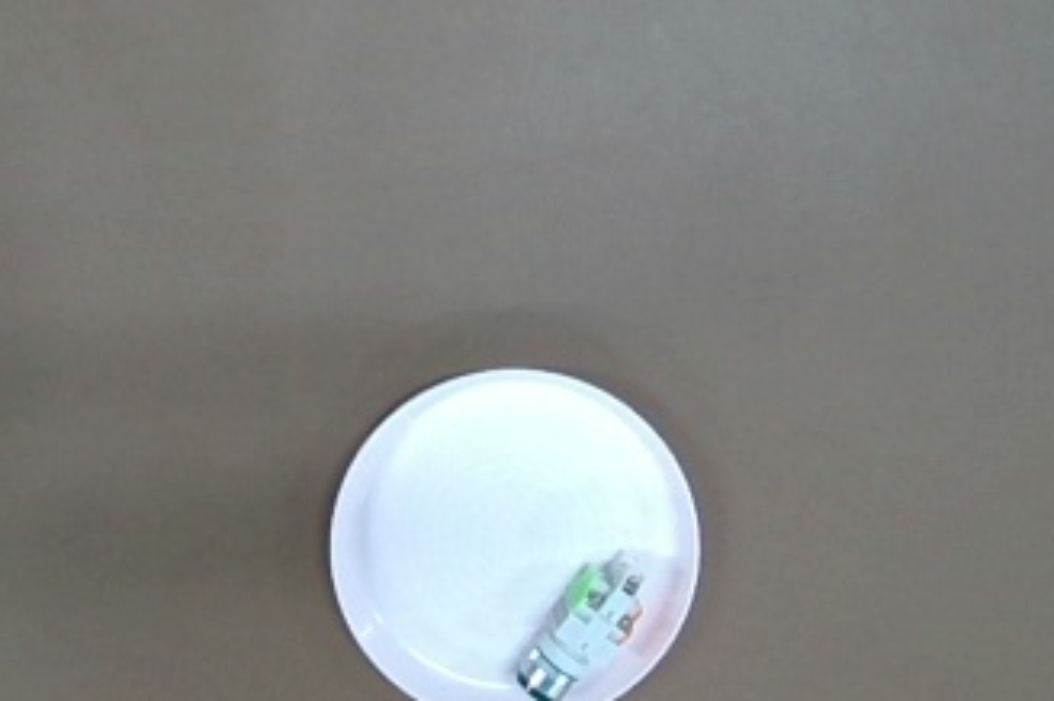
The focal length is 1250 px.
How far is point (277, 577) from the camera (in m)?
0.641
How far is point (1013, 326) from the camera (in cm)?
61.5
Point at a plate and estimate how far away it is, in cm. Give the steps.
Pixel: (506, 477)
Edges: (332, 549), (698, 549)
Span in pixels = 698 − 332 = 366 px
Actual span ≈ 18.3 cm
Depth = focal length × actual span / span in pixels = 1250 × 18.3 / 366 = 62.5 cm
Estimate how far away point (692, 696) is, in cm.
64.2
